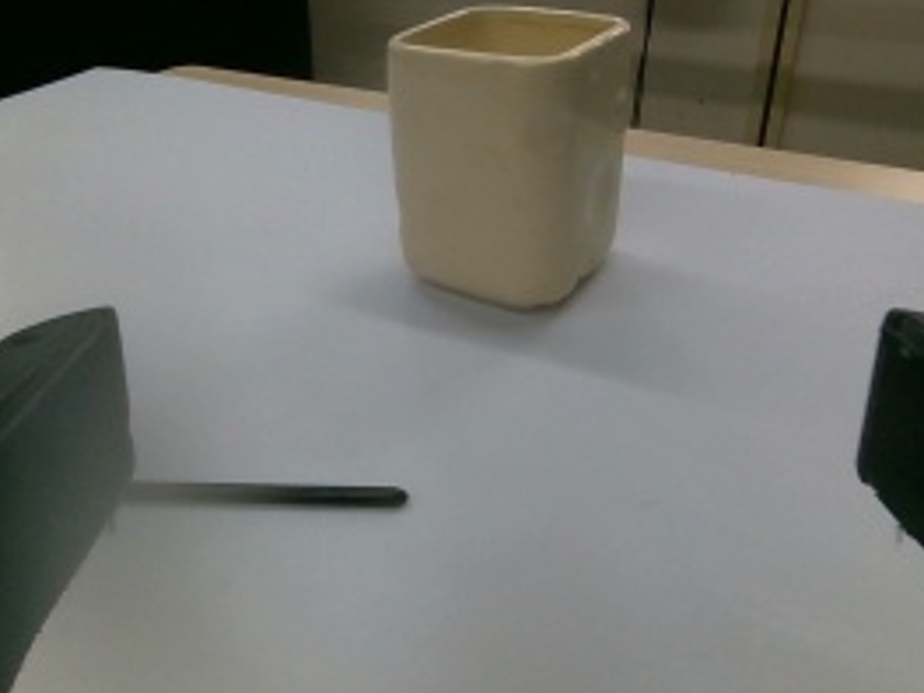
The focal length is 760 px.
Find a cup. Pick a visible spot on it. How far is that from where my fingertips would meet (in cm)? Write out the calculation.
Where the fingertips would meet: pixel (485, 339), depth ~ 11.2 cm
Cup: pixel (505, 75), depth ~ 27.1 cm
Ahead = object depth - fingertip depth = 27.1 - 11.2 = 15.9 cm
Right of the fingertips ~ 2.0 cm
Down from the fingertips ~ -8.3 cm
Total distance = sqrt(ahead**2 + right**2 + down**2) = sqrt(15.9**2 + 2.0**2 + (-8.3)**2) = 18.0 cm
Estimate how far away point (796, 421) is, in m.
0.259
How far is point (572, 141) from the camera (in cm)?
28.8
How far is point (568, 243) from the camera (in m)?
0.313
